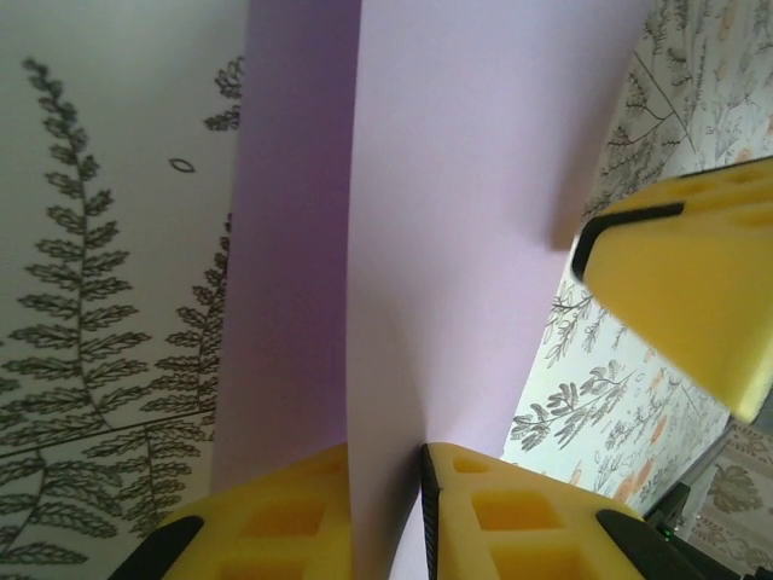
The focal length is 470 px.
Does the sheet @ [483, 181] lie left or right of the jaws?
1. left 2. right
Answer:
2. right
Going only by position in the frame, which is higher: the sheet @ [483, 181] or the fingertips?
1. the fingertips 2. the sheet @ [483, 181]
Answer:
2. the sheet @ [483, 181]
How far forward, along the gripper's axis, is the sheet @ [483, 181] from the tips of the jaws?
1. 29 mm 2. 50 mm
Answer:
1. 29 mm
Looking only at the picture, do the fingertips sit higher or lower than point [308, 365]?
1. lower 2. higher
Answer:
1. lower
